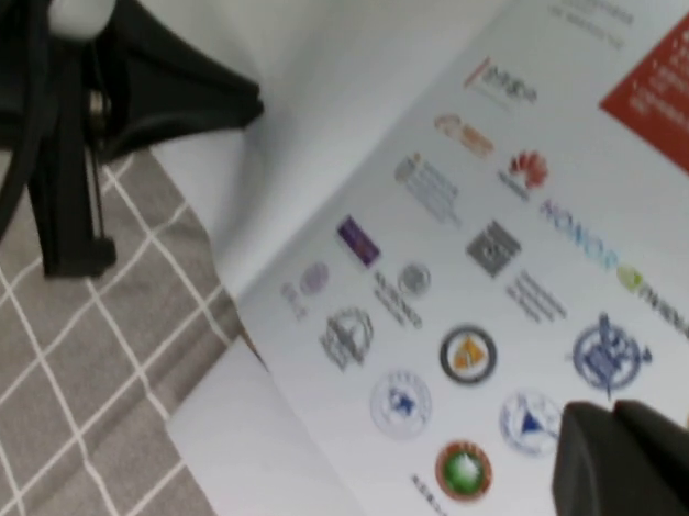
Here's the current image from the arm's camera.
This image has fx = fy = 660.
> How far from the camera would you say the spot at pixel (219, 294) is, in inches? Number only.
11.0
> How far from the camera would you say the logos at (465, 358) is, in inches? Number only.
8.1
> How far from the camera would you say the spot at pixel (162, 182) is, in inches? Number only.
12.4
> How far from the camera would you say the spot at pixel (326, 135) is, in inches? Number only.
10.3
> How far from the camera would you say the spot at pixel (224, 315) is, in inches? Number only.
10.8
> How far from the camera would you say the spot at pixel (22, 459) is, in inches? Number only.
11.8
